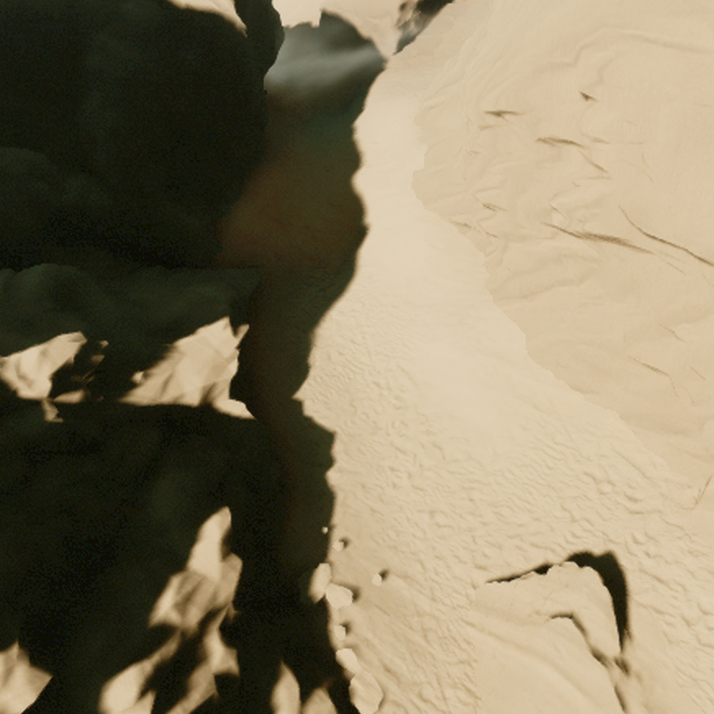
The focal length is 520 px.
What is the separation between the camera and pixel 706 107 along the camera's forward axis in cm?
1091

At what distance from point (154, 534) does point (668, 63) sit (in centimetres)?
1608

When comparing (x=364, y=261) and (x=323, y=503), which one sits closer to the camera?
(x=323, y=503)

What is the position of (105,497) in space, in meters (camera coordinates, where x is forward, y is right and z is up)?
(13.04, -6.14, -3.33)

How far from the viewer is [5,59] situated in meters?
22.8

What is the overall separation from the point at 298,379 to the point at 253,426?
11.6 ft

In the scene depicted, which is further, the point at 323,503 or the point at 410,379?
the point at 410,379

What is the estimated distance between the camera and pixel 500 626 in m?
13.1

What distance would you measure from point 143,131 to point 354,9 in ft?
64.6

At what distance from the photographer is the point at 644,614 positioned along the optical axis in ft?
42.4

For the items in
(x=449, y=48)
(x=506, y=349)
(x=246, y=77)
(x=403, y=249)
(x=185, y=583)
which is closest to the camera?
(x=185, y=583)

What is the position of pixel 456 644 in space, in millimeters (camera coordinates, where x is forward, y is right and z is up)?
(13613, 2356, -6823)

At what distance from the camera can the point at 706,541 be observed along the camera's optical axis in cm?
1343

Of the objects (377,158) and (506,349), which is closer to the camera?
(506,349)

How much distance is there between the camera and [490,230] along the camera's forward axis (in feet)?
59.6

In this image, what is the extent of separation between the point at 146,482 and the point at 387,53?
31880 millimetres

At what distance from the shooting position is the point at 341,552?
608 inches

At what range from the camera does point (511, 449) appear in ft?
53.7

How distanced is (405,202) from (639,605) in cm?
1681

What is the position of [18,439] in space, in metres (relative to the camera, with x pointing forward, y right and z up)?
(12.70, -8.17, -1.93)

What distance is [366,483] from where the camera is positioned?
17052 millimetres

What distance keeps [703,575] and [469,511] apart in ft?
18.2

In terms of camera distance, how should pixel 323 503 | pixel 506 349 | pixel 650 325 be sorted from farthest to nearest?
pixel 506 349 → pixel 323 503 → pixel 650 325
